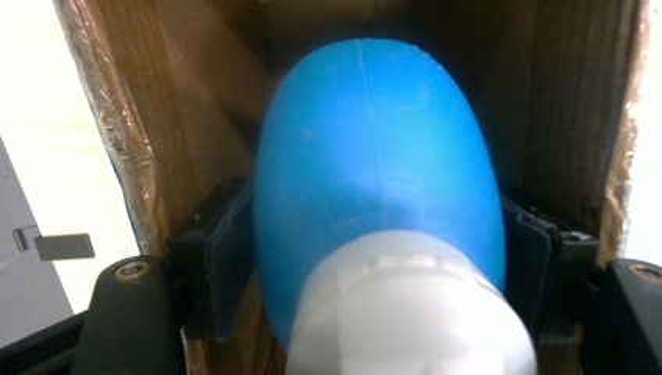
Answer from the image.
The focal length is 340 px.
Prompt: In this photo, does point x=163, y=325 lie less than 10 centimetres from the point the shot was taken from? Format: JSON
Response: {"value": true}

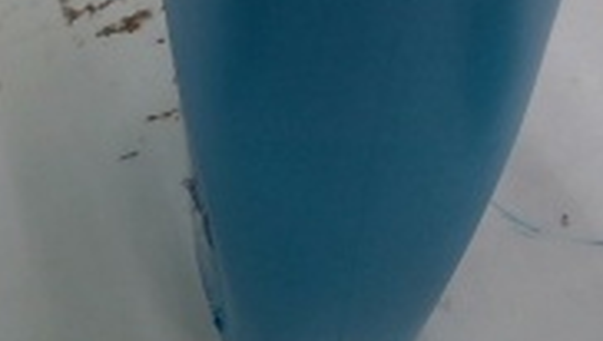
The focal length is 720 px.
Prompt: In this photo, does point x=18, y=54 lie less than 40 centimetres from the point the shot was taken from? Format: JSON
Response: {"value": true}

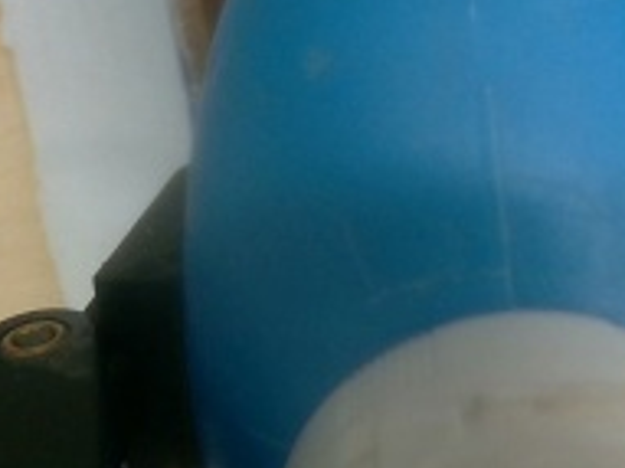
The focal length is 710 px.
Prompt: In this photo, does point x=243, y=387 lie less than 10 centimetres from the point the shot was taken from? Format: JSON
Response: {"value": true}

